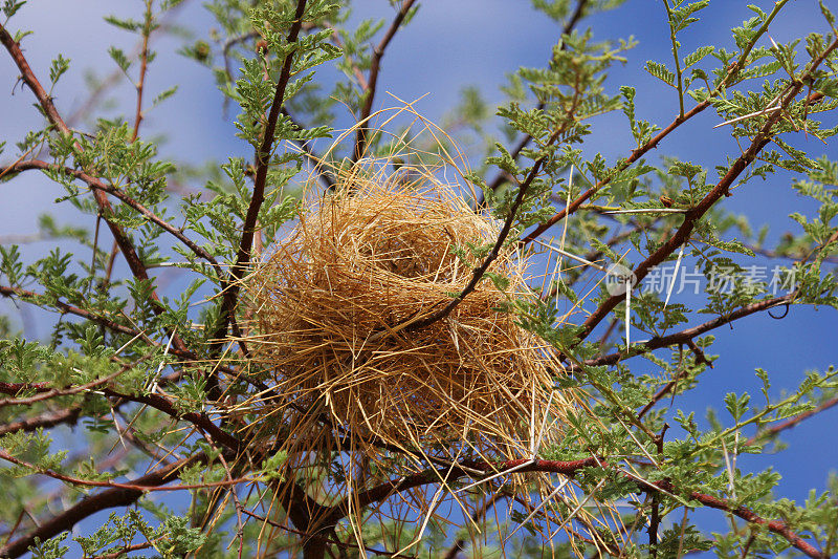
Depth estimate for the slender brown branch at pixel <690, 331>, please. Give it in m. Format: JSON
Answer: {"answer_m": 0.723}
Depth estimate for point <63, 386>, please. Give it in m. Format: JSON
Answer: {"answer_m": 0.596}
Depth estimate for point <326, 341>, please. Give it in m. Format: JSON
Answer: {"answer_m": 0.730}
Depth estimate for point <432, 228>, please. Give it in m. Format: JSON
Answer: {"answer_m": 0.788}
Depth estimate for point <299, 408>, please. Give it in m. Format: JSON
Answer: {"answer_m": 0.744}
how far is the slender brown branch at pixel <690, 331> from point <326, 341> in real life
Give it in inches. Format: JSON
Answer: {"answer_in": 8.6}
